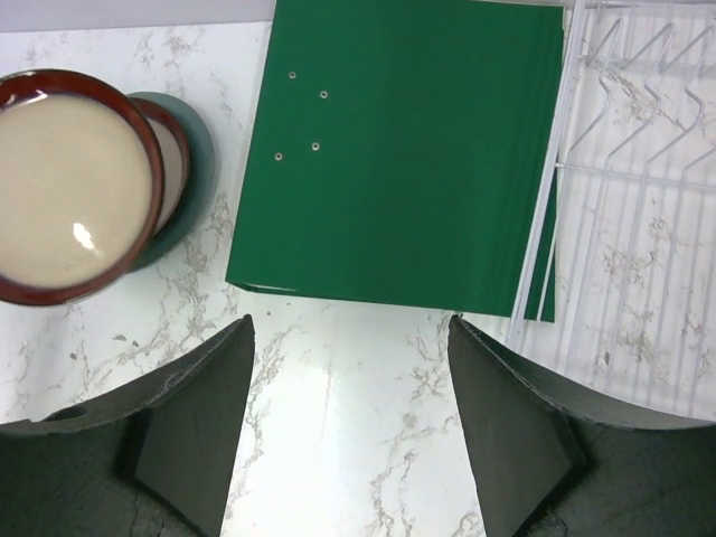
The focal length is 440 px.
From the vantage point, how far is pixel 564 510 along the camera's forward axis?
2.75 inches

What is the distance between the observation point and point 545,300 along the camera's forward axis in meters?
0.378

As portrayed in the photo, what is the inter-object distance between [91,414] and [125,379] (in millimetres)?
445

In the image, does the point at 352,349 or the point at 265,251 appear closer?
the point at 265,251

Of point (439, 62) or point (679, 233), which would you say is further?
point (439, 62)

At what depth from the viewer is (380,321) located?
1.357ft

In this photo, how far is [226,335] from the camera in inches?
5.02

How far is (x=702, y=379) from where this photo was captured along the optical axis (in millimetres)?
345

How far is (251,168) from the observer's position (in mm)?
390

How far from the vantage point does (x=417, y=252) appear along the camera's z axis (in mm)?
382

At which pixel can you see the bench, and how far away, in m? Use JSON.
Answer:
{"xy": [337, 425], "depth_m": 0.402}

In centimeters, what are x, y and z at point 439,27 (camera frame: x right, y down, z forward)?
(8.1, -23.7, 42.5)

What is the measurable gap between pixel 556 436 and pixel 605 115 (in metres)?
0.429

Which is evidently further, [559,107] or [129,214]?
[559,107]

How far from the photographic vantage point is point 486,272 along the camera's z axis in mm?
382

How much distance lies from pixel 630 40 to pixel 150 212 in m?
0.472

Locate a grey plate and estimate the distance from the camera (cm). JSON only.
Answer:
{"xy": [207, 169], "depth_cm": 47.8}

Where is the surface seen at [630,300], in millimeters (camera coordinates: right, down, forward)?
(234, 26, 369)

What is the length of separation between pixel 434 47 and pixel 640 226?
251 mm
